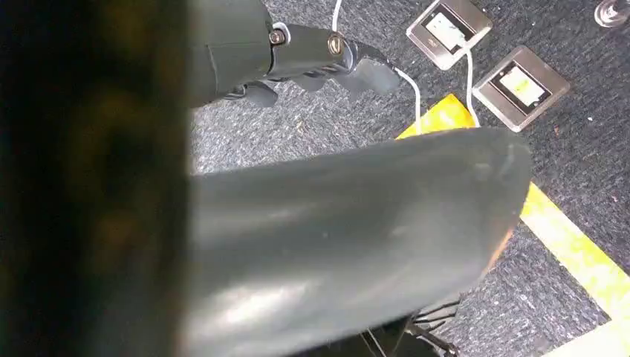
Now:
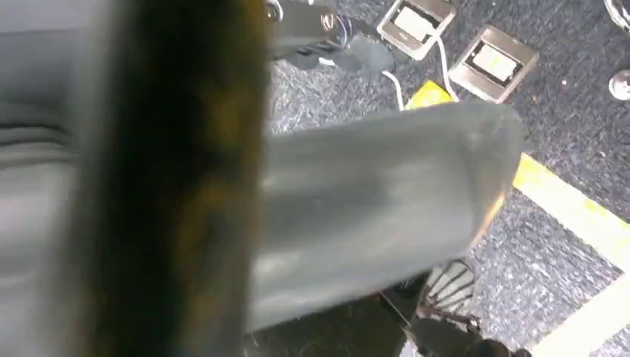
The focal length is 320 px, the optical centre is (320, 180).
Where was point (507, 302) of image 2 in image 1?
[488, 327]
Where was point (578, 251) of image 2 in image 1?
[569, 290]
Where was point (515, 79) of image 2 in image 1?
[540, 107]
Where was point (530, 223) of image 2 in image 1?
[527, 255]
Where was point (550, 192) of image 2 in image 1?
[552, 227]
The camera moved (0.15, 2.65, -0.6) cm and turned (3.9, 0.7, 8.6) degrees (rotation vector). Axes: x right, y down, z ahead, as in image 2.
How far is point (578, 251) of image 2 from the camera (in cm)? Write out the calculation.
Same point in image 1: (569, 290)
Lens distortion: small
With the camera's turn undone = (569, 290) rotated by (-3.9, -0.7, -8.6) degrees = (584, 275)
Disparity in y = 275 - 251 = 24 px
Pixels from centre = 275 - 180 = 95 px
Depth = (focal length · move down - pixels from centre · move ahead) / disparity = (320 · 2.65 - 95 · (-0.6)) / 24 = (848 - (-57)) / 24 = 905 / 24 = 37.7 cm
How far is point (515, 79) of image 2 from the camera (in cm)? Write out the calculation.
Same point in image 1: (540, 107)
Lens distortion: small
With the camera's turn undone = (540, 107) rotated by (-3.9, -0.7, -8.6) degrees = (519, 99)
Disparity in y = 99 - 79 = 20 px
Pixels from centre = 99 - 180 = -81 px
Depth = (focal length · move down - pixels from centre · move ahead) / disparity = (320 · 2.65 - (-81) · (-0.6)) / 20 = (848 - 48.6) / 20 = 799.4 / 20 = 40.0 cm
